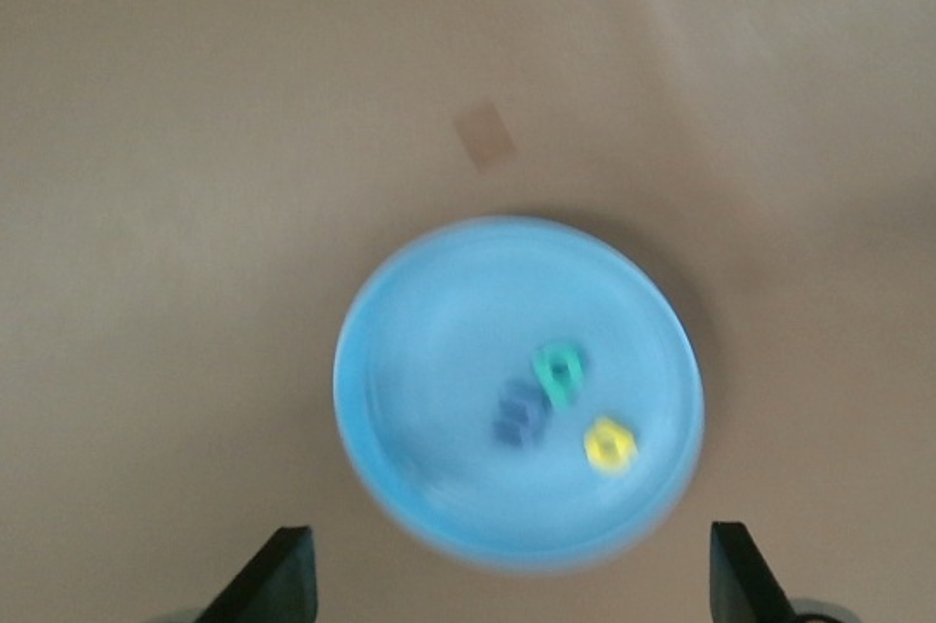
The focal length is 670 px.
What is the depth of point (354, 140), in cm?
35.2
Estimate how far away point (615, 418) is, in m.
0.370
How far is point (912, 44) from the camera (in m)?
0.313
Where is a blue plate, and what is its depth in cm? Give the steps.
Position in the image: (520, 387)
Edges: (335, 394), (702, 394)
Apparent span = 702 − 335 = 367 px
True span ≈ 19.6 cm
Depth = focal length × true span ÷ apparent span = 670 × 19.6 ÷ 367 = 35.8 cm
